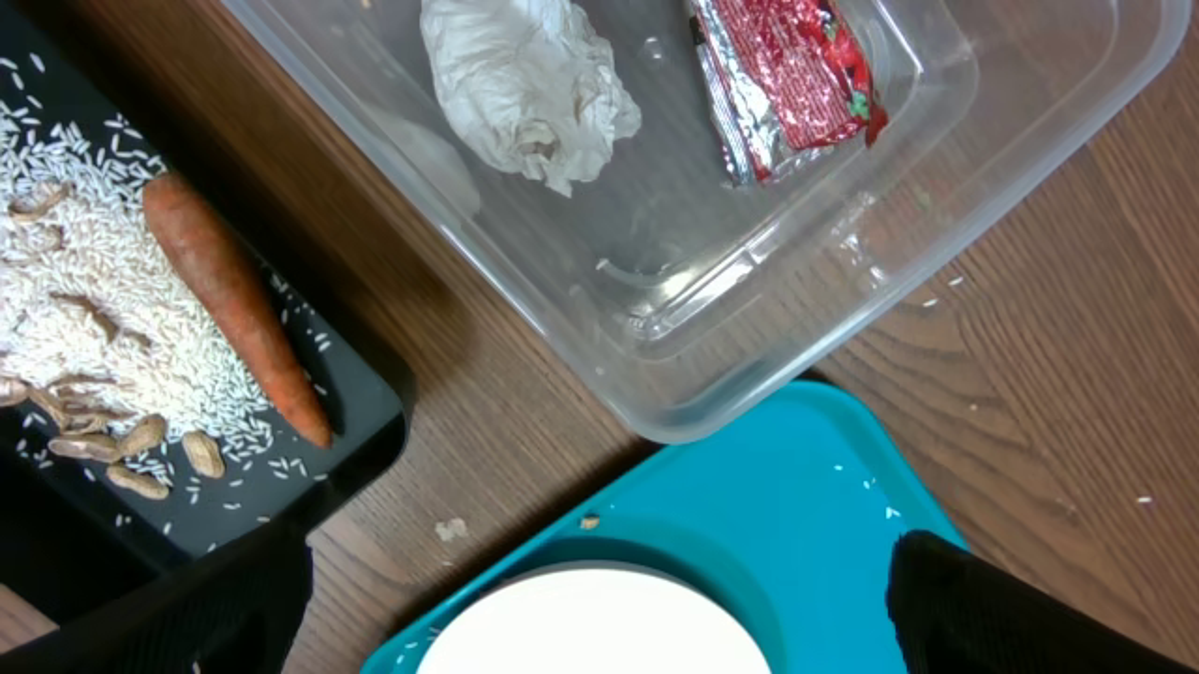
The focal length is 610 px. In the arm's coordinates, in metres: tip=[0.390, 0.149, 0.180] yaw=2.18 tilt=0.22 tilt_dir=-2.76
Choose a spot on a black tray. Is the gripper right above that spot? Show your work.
Black tray: at (358, 401)
Where the gripper would land: (584, 386)
Gap right in the picture: about -0.102 m
Gap up in the picture: about -0.039 m
Picture right, in the arm's axes = (cos(yaw), sin(yaw)) = (cos(2.18), sin(2.18)) = (-0.572, 0.820)
Picture up, in the arm's axes = (-sin(yaw), cos(yaw)) = (-0.820, -0.572)
Move = gap right * picture right + gap up * picture up = -0.102 * (-0.572, 0.820) + (-0.039) * (-0.820, -0.572) = (0.090, -0.061) m
Goal = tip + move = (0.390, 0.149) + (0.090, -0.061) = (0.480, 0.088) m
Length of the move = sqrt(0.090^2 + (-0.061)^2) = 0.109 m
Lined up (within 0.02 m)? 0.109 >= 0.02, so no
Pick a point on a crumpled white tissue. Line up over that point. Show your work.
Crumpled white tissue: at (527, 85)
Where the gripper would land: (584, 386)
Gap right in the picture: about -0.018 m
Gap up in the picture: about 0.091 m
Picture right, in the arm's axes = (cos(yaw), sin(yaw)) = (cos(2.18), sin(2.18)) = (-0.572, 0.820)
Picture up, in the arm's axes = (-sin(yaw), cos(yaw)) = (-0.820, -0.572)
Move = gap right * picture right + gap up * picture up = -0.018 * (-0.572, 0.820) + 0.091 * (-0.820, -0.572) = (-0.064, -0.067) m
Goal = tip + move = (0.390, 0.149) + (-0.064, -0.067) = (0.326, 0.082) m
Length of the move = sqrt((-0.064)^2 + (-0.067)^2) = 0.093 m
Lined up to begin with (within 0.02 m)? 0.093 >= 0.02, so no
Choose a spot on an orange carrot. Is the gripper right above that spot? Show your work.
Orange carrot: at (235, 309)
Where the gripper would land: (584, 386)
Gap right in the picture: about -0.139 m
Gap up in the picture: about 0.008 m
Picture right, in the arm's axes = (cos(yaw), sin(yaw)) = (cos(2.18), sin(2.18)) = (-0.572, 0.820)
Picture up, in the arm's axes = (-sin(yaw), cos(yaw)) = (-0.820, -0.572)
Move = gap right * picture right + gap up * picture up = -0.139 * (-0.572, 0.820) + 0.008 * (-0.820, -0.572) = (0.073, -0.119) m
Goal = tip + move = (0.390, 0.149) + (0.073, -0.119) = (0.463, 0.030) m
Length of the move = sqrt(0.073^2 + (-0.119)^2) = 0.140 m
Lined up (within 0.02 m)? 0.140 >= 0.02, so no
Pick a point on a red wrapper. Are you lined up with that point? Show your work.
Red wrapper: at (787, 77)
Where the gripper would land: (584, 386)
Gap right in the picture: about 0.075 m
Gap up in the picture: about 0.097 m
Picture right, in the arm's axes = (cos(yaw), sin(yaw)) = (cos(2.18), sin(2.18)) = (-0.572, 0.820)
Picture up, in the arm's axes = (-sin(yaw), cos(yaw)) = (-0.820, -0.572)
Move = gap right * picture right + gap up * picture up = 0.075 * (-0.572, 0.820) + 0.097 * (-0.820, -0.572) = (-0.122, 0.006) m
Goal = tip + move = (0.390, 0.149) + (-0.122, 0.006) = (0.268, 0.155) m
Length of the move = sqrt((-0.122)^2 + 0.006^2) = 0.122 m
Lined up (within 0.02 m)? 0.122 >= 0.02, so no
